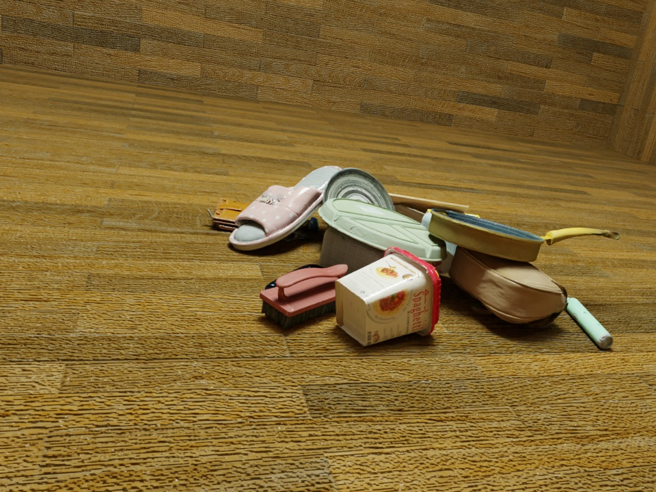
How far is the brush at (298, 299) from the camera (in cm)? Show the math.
Edge pixels: (260, 298), (347, 267)
Real size across the view ≈ 13.4 cm
Size in the image = √((347 − 260)² + (298 − 267)²) = 92 px
Focal length ≈ 630 px
Distance = focal length × real size / size in the image = 630 × 13.4 / 92 = 91.8 cm
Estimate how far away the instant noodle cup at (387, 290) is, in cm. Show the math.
Edge pixels: (335, 296), (439, 296)
Real size across the view ≈ 14.9 cm
Size in the image = 439 − 335 = 104 px
Distance = focal length × real size / size in the image = 630 × 14.9 / 104 = 90.3 cm
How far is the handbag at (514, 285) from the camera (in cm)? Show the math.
Edge pixels: (448, 272), (566, 300)
Real size across the view ≈ 20.3 cm
Size in the image = √((566 − 448)² + (300 − 272)²) = 121 px
Distance = focal length × real size / size in the image = 630 × 20.3 / 121 = 105.7 cm
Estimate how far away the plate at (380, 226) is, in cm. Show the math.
Edge pixels: (318, 209), (443, 247)
Real size across the view ≈ 22.0 cm
Size in the image = √((443 − 318)² + (247 − 209)²) = 131 px
Distance = focal length × real size / size in the image = 630 × 22.0 / 131 = 105.8 cm
